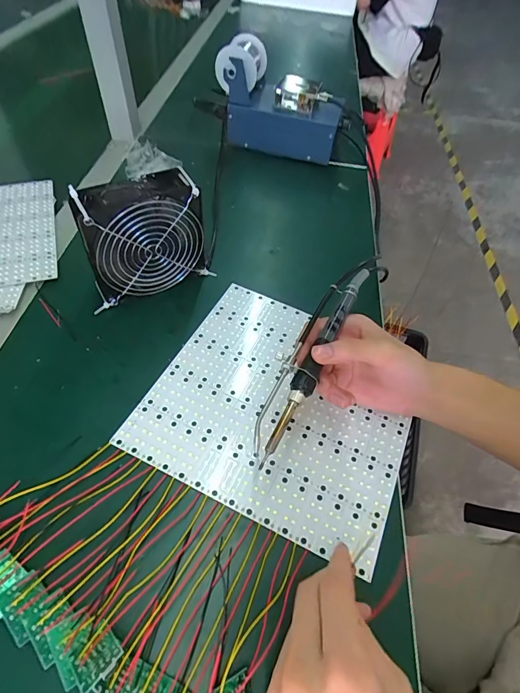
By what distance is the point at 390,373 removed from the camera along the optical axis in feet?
1.059

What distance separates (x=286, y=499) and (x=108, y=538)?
141 mm

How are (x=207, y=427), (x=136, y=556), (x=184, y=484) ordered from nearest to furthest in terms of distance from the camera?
(x=136, y=556), (x=184, y=484), (x=207, y=427)

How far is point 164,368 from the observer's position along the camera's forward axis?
387mm

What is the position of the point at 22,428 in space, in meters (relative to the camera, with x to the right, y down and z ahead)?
(-0.210, 0.072, 0.339)

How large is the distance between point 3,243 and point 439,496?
3.739 feet

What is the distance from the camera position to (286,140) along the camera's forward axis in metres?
0.631

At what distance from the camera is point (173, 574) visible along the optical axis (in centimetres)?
27.7

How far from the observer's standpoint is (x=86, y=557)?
0.279 m

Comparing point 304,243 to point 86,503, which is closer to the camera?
point 86,503

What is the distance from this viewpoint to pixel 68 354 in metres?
0.389

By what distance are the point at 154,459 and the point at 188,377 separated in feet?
0.284

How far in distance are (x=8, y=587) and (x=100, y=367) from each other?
0.189m

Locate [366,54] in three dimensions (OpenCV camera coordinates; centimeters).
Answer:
(44.2, -121.4, 159.7)

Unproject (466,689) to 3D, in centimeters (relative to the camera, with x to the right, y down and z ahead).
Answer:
(20.2, 33.6, 37.5)

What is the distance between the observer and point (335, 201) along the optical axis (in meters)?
0.570

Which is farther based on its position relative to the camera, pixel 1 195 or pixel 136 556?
pixel 1 195

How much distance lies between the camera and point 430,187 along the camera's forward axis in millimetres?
2238

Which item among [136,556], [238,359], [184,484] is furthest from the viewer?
[238,359]

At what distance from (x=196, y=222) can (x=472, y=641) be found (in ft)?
1.640

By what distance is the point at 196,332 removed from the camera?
0.417 m

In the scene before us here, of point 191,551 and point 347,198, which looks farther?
point 347,198

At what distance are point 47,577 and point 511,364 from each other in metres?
1.600
